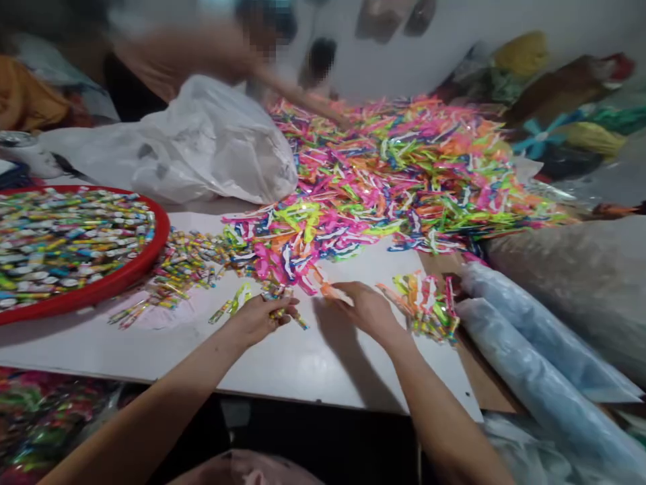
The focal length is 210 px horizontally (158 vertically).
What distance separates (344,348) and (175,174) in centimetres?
60.2

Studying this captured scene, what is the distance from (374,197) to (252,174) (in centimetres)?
43.6

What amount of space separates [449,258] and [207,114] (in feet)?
3.000

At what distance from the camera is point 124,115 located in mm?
850

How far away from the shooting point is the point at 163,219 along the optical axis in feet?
1.303

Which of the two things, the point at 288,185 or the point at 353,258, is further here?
the point at 288,185

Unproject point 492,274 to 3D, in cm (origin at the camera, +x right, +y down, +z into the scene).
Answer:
(39.7, 10.2, 54.4)

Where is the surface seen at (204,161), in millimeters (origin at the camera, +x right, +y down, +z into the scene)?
(-325, -293, 544)

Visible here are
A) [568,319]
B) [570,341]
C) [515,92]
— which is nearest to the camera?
[570,341]

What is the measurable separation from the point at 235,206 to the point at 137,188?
0.918 feet

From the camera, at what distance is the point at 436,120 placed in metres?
0.864

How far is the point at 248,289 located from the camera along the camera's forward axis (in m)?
0.416

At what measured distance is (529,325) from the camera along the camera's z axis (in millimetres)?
460

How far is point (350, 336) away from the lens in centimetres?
39.6

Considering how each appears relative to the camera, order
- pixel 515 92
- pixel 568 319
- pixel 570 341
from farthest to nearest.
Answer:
pixel 515 92 → pixel 568 319 → pixel 570 341

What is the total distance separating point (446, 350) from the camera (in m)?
0.447

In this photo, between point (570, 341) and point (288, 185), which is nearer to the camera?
point (570, 341)

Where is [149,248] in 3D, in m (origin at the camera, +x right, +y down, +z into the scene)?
(-0.309, 0.013, 0.345)

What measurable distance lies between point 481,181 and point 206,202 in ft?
2.961

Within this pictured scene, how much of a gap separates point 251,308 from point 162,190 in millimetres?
442

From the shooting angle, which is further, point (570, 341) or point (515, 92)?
point (515, 92)

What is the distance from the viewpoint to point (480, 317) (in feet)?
1.481

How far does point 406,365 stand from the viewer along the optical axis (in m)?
0.283
